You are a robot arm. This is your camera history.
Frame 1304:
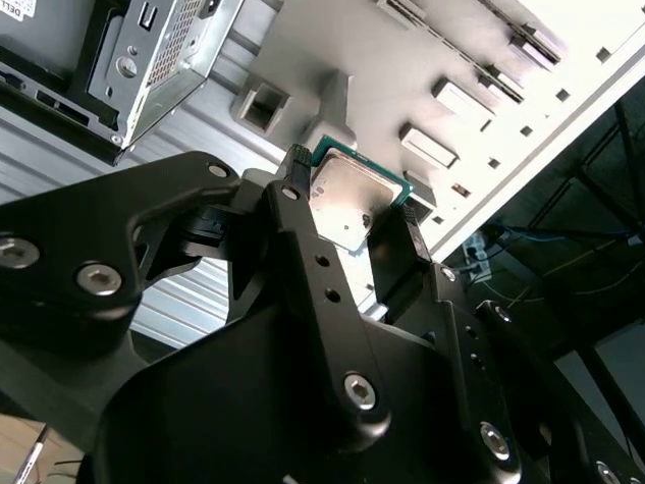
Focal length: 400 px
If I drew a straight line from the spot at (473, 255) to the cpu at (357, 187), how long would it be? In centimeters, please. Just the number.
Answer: 142.0
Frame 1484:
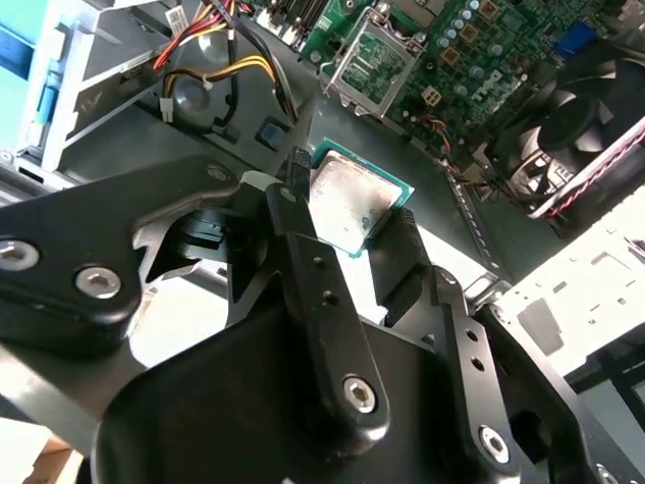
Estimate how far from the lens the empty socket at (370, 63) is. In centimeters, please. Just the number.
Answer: 30.6
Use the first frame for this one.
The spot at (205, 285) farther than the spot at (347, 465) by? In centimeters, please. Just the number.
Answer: 44.8
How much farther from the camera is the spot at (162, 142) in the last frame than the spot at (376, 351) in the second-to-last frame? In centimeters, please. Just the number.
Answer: 22.6
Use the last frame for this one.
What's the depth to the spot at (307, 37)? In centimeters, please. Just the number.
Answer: 29.1
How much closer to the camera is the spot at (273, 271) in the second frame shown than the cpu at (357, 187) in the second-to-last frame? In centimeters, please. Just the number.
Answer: 5.3
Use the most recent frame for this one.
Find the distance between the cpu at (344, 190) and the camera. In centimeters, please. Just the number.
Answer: 14.5
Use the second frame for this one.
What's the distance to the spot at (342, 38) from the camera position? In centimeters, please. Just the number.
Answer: 29.7
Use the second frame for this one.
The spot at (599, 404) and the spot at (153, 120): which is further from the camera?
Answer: spot at (599, 404)
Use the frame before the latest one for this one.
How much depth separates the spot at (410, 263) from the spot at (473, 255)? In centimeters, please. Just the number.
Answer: 132.7
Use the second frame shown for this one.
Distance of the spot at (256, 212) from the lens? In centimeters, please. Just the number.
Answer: 11.1
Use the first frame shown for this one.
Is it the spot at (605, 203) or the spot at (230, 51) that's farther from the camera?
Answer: spot at (605, 203)
